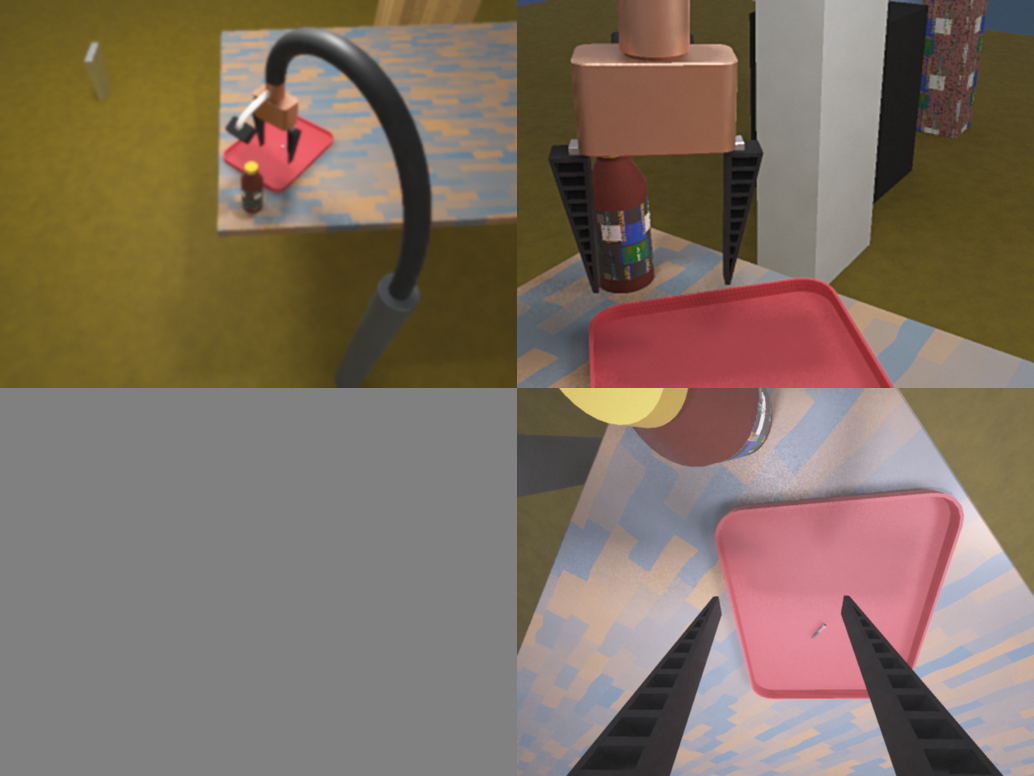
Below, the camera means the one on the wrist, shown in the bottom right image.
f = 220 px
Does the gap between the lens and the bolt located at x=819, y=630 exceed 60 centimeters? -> No
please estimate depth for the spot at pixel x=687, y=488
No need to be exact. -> 21 centimeters
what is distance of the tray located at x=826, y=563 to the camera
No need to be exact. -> 23 centimeters
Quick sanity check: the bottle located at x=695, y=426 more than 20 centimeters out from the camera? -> No
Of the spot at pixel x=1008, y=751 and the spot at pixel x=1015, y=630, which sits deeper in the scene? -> The spot at pixel x=1008, y=751
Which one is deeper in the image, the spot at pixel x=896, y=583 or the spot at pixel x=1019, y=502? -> The spot at pixel x=1019, y=502
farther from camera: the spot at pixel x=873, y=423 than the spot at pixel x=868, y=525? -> No
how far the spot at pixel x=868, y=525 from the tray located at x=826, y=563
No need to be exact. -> 5 centimeters
